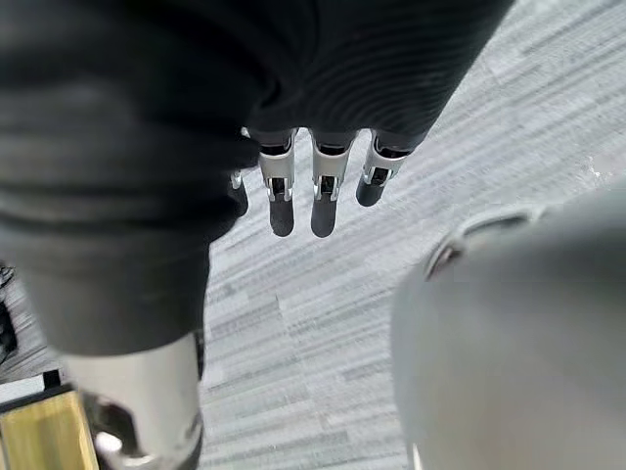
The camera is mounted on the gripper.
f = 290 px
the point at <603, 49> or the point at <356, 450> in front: The point at <603, 49>
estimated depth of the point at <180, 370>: 6.0 cm
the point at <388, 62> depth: 5.1 cm
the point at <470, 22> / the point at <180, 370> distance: 8.4 cm
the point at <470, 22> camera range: 4.9 cm
